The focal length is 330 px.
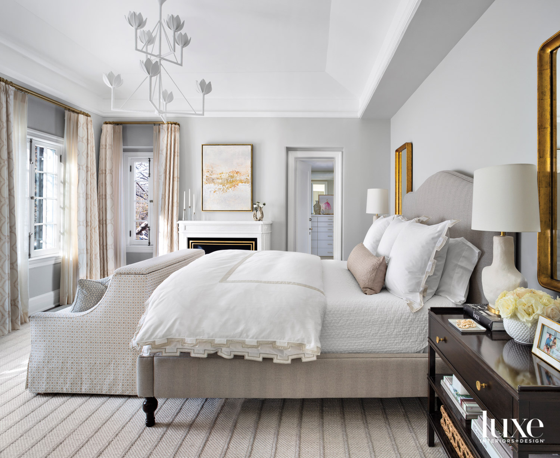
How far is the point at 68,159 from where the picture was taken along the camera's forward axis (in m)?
4.02

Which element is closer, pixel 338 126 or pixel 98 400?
pixel 98 400

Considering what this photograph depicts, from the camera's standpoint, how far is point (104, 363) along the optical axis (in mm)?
1933

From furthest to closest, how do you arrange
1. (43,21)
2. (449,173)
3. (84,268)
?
(84,268) > (43,21) > (449,173)

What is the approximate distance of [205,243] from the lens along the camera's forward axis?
4.67 meters

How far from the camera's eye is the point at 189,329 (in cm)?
162

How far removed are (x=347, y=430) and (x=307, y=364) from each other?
39 cm

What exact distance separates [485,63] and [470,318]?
167 cm

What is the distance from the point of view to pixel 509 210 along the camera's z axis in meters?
1.25

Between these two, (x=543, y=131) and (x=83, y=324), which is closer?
(x=543, y=131)

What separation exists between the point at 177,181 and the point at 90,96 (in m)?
1.59

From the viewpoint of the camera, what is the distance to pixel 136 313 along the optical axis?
1896 millimetres

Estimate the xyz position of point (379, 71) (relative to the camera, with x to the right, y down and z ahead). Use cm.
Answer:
(97, -153, 320)

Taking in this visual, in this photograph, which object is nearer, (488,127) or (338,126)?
(488,127)

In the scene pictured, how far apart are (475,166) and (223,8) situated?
2.48 m

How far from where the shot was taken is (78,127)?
413 centimetres

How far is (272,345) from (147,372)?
2.26ft

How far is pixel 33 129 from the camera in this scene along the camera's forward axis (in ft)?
11.7

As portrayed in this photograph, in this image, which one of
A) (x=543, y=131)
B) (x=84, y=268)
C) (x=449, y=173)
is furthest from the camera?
(x=84, y=268)

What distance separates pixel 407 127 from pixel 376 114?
784 mm

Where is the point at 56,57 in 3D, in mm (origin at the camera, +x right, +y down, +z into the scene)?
(-2428, -1864, 3582)

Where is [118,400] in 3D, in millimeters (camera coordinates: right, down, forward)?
(-955, 1014, 1949)

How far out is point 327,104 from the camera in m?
4.64
